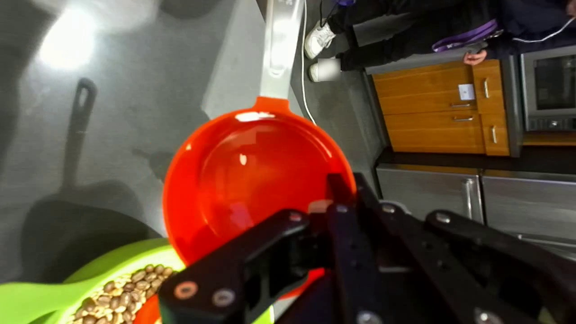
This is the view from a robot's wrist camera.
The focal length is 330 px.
Q: distance between the spot at pixel (x=31, y=234) and the red cup at (x=256, y=180)? A rough figure will do. Write numbers in words. One hundred seventy-seven millimetres
Q: distance between the spot at pixel (x=88, y=281) and the spot at pixel (x=362, y=127)? A rough figure will do. Write numbers in words. One thousand eight hundred eleven millimetres
Q: distance between the spot at pixel (x=178, y=59) and the spot at pixel (x=128, y=92)? A rough figure will do. Write numbers in words. Sixty millimetres
Q: distance between the spot at pixel (x=209, y=20) and the spot at pixel (x=384, y=110)? A rough figure will do. Write numbers in words. One thousand seven hundred thirty-one millimetres
Compute the depth of the red cup at (x=256, y=180) in camera coordinates. A rough figure will do. Write numbers in words. One hundred eighty-four millimetres
i need the depth for the spot at pixel (x=362, y=127)
A rough figure will do. Write numbers in words. One thousand eight hundred ninety-one millimetres
Of the spot at pixel (x=31, y=234) and the spot at pixel (x=178, y=59), which one is farther from the camera? The spot at pixel (x=178, y=59)
